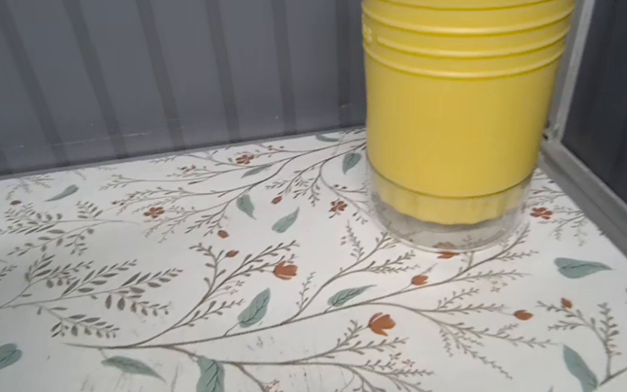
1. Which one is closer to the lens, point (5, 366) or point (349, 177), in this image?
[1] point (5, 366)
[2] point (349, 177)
1
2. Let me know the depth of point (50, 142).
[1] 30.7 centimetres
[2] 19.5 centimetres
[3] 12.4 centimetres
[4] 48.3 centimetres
4
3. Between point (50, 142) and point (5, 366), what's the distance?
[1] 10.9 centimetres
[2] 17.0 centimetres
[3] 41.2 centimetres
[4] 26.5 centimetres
4
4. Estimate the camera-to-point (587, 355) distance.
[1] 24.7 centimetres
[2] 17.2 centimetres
1
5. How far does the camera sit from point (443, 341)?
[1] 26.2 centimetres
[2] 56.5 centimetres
1
